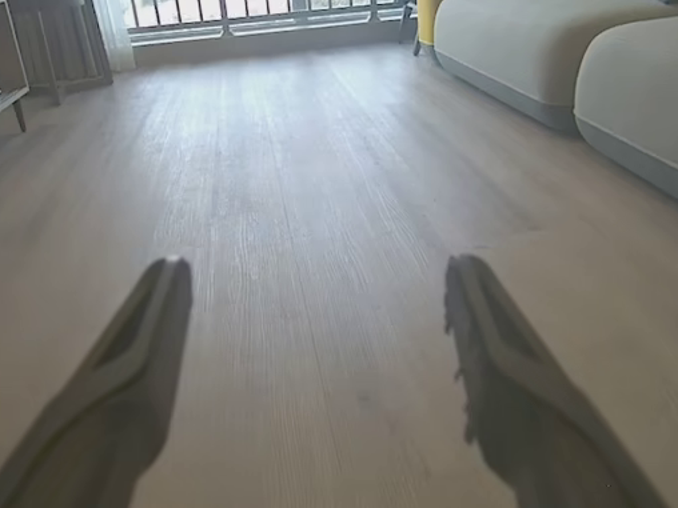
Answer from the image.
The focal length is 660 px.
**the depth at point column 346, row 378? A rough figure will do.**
1.0 m

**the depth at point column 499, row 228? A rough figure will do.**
1.3 m

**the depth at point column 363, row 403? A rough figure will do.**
0.9 m

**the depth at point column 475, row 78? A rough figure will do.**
2.2 m

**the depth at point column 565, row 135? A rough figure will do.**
1.8 m

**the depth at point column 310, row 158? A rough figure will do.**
1.8 m

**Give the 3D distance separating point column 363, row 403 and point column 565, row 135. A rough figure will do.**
1.2 m

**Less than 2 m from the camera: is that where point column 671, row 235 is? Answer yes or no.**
yes

